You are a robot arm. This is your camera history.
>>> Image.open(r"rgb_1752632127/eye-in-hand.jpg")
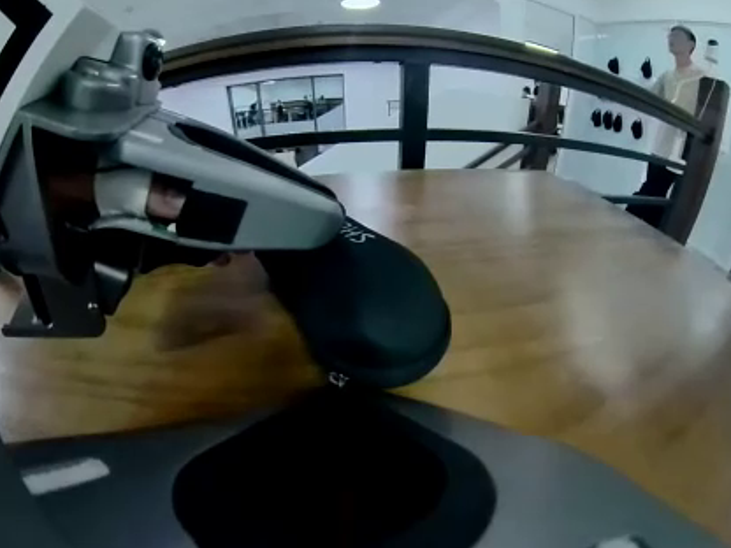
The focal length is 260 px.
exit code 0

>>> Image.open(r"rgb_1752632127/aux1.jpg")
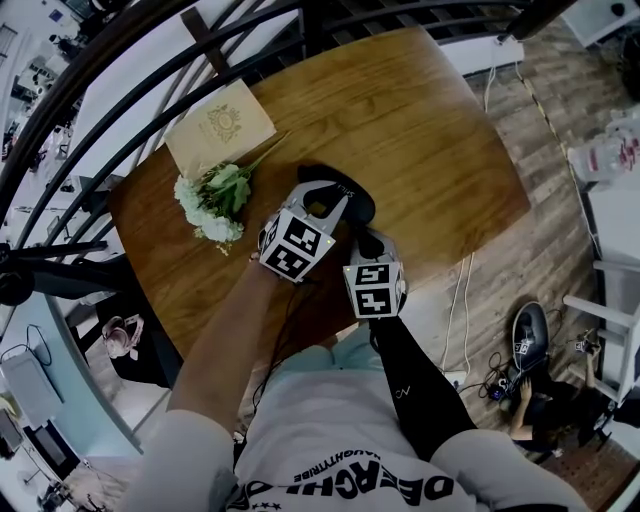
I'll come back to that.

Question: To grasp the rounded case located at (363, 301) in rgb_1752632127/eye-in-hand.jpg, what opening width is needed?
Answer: 6.5 cm

